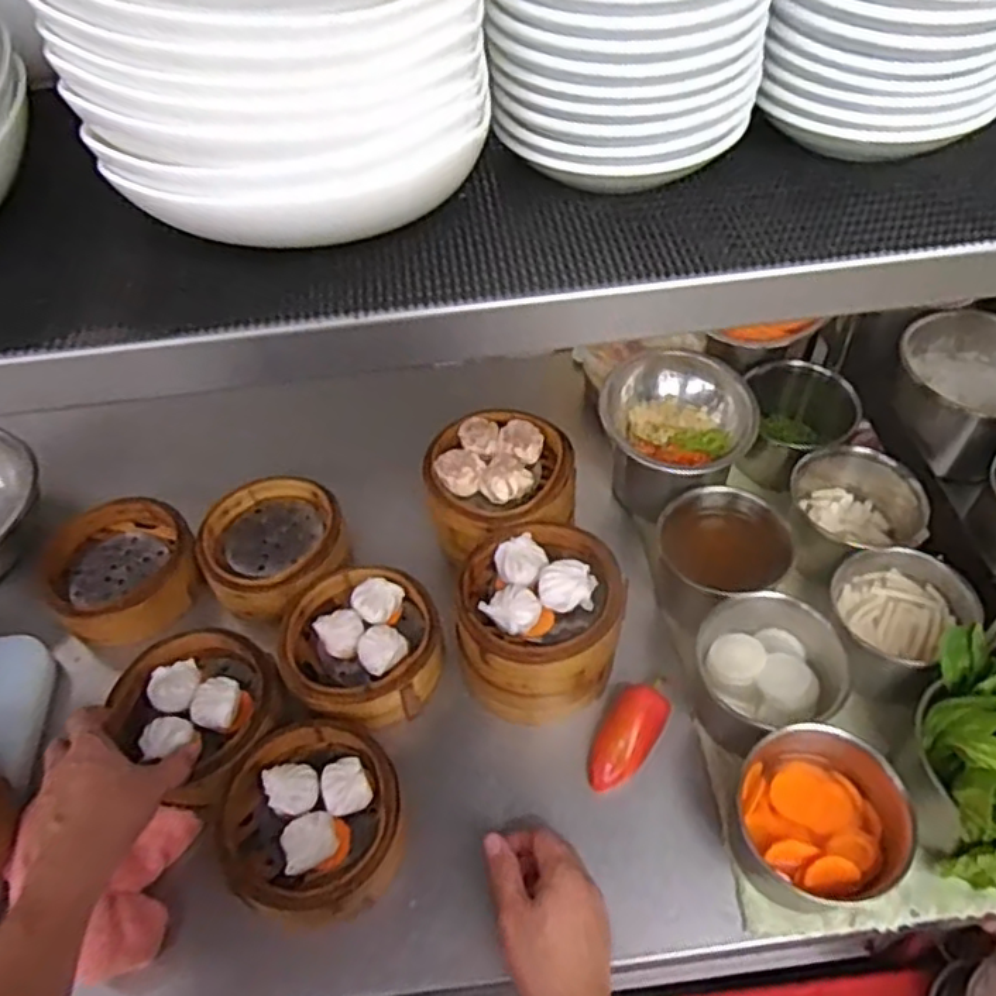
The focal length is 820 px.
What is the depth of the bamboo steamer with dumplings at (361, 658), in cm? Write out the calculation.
Endpoints: (277, 648), (444, 648)
Physical size ≈ 15.7 cm
Size in pixels = 444 - 277 = 167 px
Depth = focal length × physical size / size in pixels = 820 × 15.7 / 167 = 77.1 cm
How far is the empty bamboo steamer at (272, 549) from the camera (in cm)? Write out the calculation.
Endpoints: (196, 549), (350, 549)
Physical size ≈ 15.7 cm
Size in pixels = 350 - 196 = 154 px
Depth = focal length × physical size / size in pixels = 820 × 15.7 / 154 = 83.6 cm
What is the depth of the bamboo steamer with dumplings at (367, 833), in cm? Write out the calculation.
Endpoints: (314, 718), (314, 925)
Physical size ≈ 16.9 cm
Size in pixels = 925 - 718 = 207 px
Depth = focal length × physical size / size in pixels = 820 × 16.9 / 207 = 66.9 cm
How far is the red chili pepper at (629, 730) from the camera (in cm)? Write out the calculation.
Endpoints: (658, 681), (595, 792)
Physical size ≈ 11.1 cm
Size in pixels = √((658 - 595)² + (792 - 681)²) = 128 px
Depth = focal length × physical size / size in pixels = 820 × 11.1 / 128 = 71.1 cm
